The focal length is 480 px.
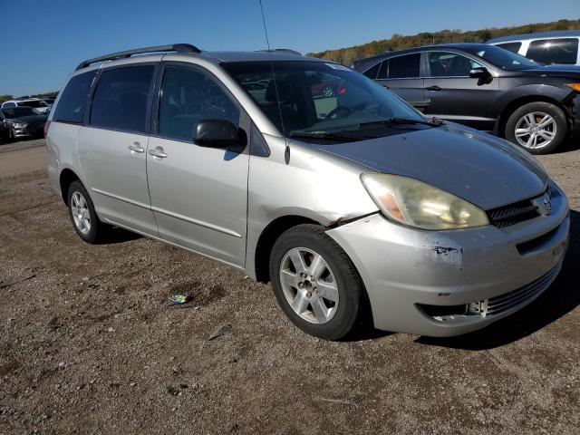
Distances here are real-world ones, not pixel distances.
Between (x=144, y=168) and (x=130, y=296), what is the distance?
0.98 metres

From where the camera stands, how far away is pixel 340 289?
259 centimetres

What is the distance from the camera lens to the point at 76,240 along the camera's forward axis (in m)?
5.09

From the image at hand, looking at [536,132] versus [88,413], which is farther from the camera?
[536,132]

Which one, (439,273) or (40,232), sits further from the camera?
(40,232)

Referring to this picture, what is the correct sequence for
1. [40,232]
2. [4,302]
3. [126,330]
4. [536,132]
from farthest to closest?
[536,132]
[40,232]
[4,302]
[126,330]

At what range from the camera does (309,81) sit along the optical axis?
143 inches

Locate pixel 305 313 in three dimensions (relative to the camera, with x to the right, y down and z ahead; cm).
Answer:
(9, 57, 289)

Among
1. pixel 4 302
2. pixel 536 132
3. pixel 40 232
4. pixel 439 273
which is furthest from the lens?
pixel 536 132

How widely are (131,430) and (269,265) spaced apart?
1202 mm

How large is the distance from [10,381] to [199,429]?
1.23m

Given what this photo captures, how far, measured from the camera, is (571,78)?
22.1 feet

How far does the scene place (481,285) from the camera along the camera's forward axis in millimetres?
2350

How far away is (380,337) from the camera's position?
2826mm

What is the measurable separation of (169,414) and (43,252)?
3149 millimetres

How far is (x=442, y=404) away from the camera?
225 centimetres

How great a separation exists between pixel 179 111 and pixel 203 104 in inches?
9.7

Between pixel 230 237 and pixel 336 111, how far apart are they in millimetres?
1180

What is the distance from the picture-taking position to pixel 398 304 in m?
2.44

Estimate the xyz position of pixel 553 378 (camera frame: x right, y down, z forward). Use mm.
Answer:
(1283, 784, 2354)

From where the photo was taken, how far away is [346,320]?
2.63m

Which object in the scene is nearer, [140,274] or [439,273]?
[439,273]

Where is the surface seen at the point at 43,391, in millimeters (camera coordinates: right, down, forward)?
(-1313, 928, 2568)
